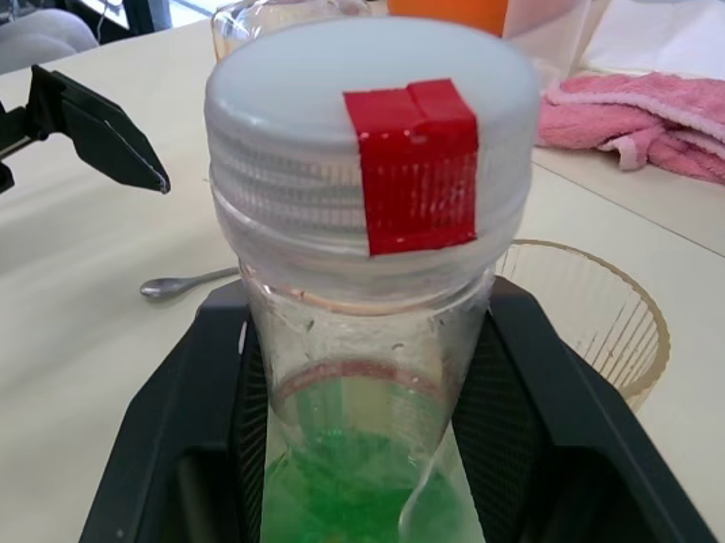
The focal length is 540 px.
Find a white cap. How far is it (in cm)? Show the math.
Pixel: (304, 220)
Edge pixels: (211, 156), (530, 147)
Apparent size = √((530 − 211)² + (156 − 147)²) = 319 px
Physical size ≈ 3.5 cm
Depth = focal length × physical size ÷ apparent size = 540 × 3.5 ÷ 319 = 5.9 cm
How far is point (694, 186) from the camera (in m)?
0.359
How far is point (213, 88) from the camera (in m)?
0.061
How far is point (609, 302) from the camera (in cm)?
17.8
